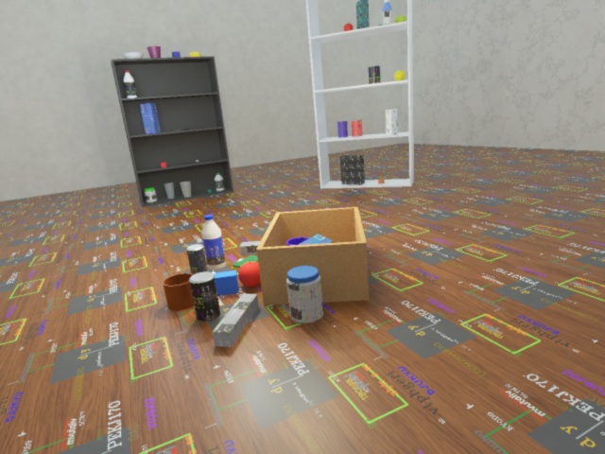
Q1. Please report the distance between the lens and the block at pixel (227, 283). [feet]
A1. 3.9 feet

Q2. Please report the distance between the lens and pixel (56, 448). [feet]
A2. 2.2 feet

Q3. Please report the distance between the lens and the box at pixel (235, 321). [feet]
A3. 3.1 feet

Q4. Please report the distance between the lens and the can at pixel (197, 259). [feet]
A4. 4.1 feet

